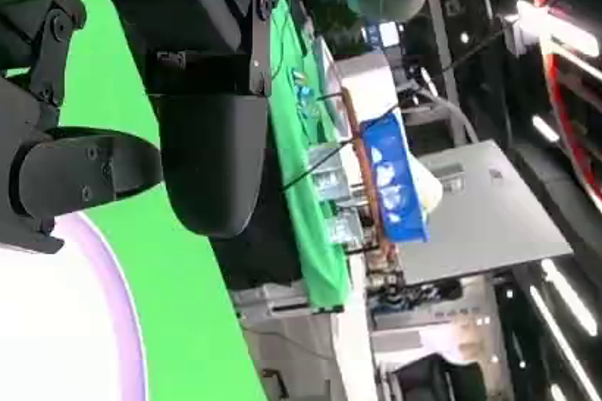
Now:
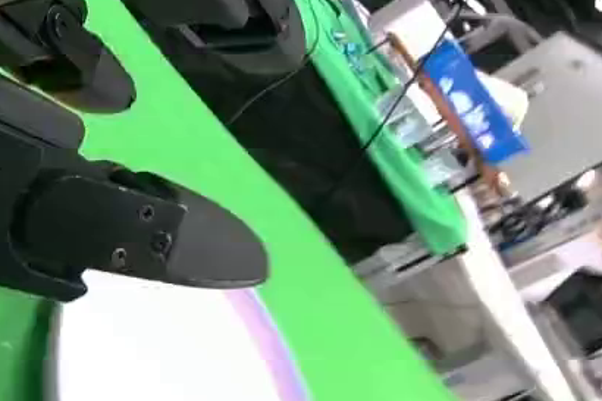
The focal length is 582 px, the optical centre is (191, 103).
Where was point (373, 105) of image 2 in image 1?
[306, 151]
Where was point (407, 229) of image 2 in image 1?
[295, 275]
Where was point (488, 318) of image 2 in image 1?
[337, 376]
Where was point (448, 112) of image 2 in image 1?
[370, 181]
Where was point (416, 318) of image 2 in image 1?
[275, 351]
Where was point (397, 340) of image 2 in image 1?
[250, 376]
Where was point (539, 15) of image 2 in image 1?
[482, 113]
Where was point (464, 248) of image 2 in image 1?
[340, 309]
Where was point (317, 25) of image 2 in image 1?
[282, 60]
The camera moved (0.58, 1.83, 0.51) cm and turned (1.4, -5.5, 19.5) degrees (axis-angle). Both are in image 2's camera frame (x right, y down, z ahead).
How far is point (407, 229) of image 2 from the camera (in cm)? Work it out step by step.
In image 1: (295, 275)
Lens distortion: small
With the camera's turn undone = (295, 275) rotated by (-1.4, 5.5, -19.5) degrees = (410, 239)
Shift in y = 239 - 229 = 10 px
Pixels from centre = 239 - 103 = 136 px
Depth = (focal length * move down - pixels from centre * move ahead) / shift = (582 * 1.83 - 136 * 0.51) / 10 = (1065.06 - 69.36) / 10 = 995.7 / 10 = 99.6 cm
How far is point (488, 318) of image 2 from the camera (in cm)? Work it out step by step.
In image 1: (337, 376)
Lens distortion: small
With the camera's turn undone = (337, 376) rotated by (-1.4, 5.5, -19.5) degrees = (490, 326)
Shift in y = 326 - 318 = 8 px, too small to triangulate
Depth ~ 106.5 cm
